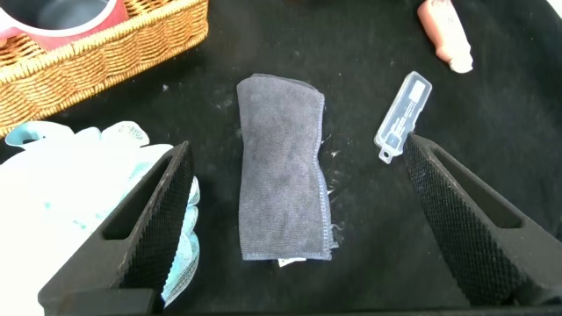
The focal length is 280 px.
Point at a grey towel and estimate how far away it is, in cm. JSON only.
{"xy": [281, 176], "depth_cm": 26.7}
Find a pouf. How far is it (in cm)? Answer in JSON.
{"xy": [53, 176], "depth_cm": 16.6}
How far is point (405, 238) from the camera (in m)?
0.31
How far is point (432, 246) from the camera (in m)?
0.32
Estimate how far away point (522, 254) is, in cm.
6.7
